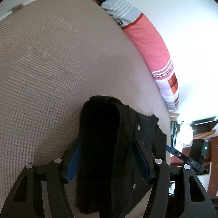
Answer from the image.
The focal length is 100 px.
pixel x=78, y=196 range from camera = 8.9 centimetres.
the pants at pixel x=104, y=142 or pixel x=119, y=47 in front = The pants at pixel x=104, y=142.
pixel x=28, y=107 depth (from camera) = 7.6 centimetres.
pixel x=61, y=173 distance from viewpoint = 6.1 centimetres.
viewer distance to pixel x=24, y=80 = 7.5 centimetres.
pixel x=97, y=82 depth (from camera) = 16.5 centimetres.
